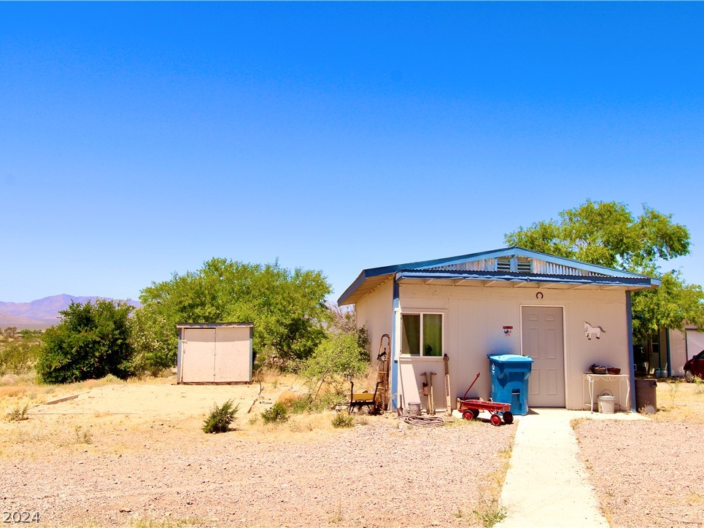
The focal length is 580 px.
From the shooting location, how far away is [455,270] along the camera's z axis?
40.3 feet

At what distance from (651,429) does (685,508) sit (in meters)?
5.08

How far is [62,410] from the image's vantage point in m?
13.8

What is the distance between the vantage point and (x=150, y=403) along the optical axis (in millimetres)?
15478

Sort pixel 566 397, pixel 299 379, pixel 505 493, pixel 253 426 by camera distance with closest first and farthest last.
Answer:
pixel 505 493
pixel 253 426
pixel 566 397
pixel 299 379

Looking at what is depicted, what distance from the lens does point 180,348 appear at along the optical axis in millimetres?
21765

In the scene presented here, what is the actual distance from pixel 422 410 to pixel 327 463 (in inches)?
185

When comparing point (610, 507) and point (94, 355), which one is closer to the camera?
point (610, 507)

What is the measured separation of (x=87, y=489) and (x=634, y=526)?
565cm

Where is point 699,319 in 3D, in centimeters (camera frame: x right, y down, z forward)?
(1327, 213, 2201)

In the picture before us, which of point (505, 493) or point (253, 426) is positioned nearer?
point (505, 493)

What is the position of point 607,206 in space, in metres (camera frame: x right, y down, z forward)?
(11.71, -2.62, 26.52)

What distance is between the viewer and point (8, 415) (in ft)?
41.4

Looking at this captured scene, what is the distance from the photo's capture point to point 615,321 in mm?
13132

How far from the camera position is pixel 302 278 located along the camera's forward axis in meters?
28.7

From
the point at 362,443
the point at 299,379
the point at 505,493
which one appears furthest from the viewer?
the point at 299,379

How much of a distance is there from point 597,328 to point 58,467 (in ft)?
35.5

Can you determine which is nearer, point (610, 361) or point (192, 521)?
point (192, 521)

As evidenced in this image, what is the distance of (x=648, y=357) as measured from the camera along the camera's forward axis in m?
25.6

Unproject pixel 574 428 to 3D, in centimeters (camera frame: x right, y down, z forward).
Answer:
(403, 298, 1049)

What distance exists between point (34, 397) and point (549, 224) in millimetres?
22515

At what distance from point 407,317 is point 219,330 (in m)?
11.6

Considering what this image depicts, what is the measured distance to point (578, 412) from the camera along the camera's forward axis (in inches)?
494
